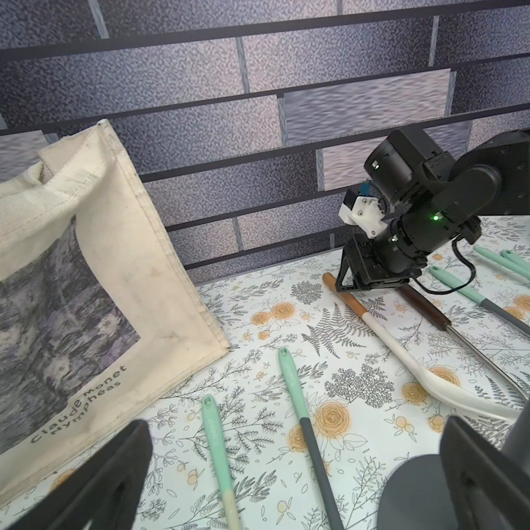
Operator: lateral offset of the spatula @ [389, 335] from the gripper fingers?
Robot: 14.1 cm to the right
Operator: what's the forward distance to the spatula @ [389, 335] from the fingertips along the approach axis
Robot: 27.3 cm
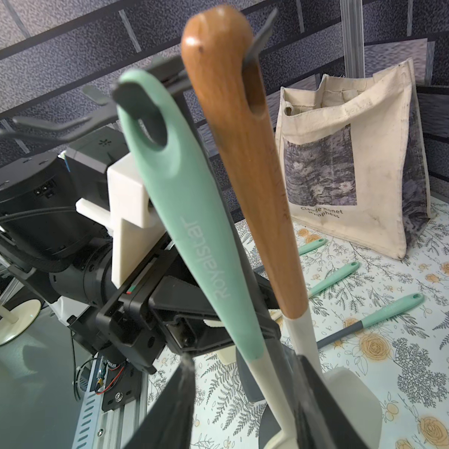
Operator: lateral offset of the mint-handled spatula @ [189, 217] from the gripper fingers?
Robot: 1.7 cm to the left
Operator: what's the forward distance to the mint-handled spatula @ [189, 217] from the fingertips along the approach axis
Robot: 1.0 cm
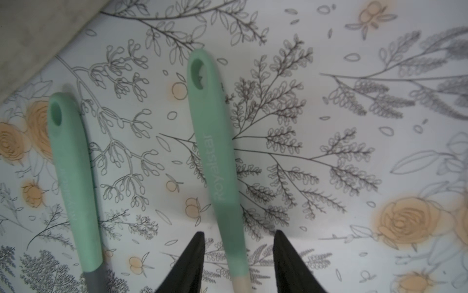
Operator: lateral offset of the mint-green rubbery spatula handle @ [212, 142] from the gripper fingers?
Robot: 1.2 cm to the left
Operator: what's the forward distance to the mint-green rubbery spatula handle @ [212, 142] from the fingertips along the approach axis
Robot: 1.5 cm
